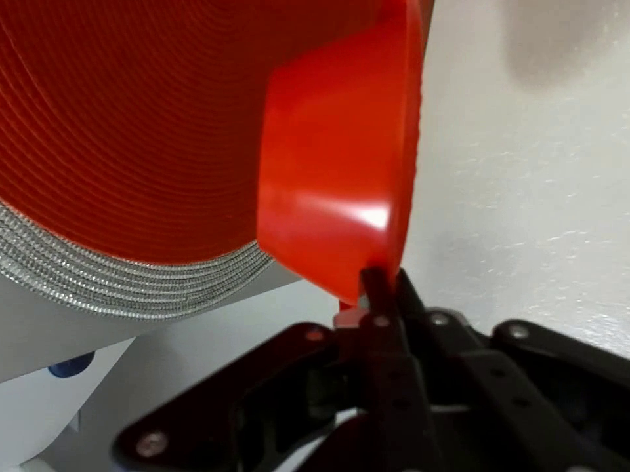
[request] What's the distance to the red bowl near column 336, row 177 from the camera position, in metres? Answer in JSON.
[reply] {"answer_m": 0.164}
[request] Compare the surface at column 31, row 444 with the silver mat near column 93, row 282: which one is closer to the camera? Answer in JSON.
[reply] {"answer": "silver mat near column 93, row 282"}
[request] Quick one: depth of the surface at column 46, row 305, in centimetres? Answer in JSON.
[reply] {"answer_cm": 27.6}
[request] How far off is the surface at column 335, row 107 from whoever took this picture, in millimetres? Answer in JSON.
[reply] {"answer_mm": 164}
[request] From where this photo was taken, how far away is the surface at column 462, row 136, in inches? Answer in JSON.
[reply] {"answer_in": 19.7}
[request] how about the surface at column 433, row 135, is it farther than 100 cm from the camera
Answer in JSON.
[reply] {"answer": false}
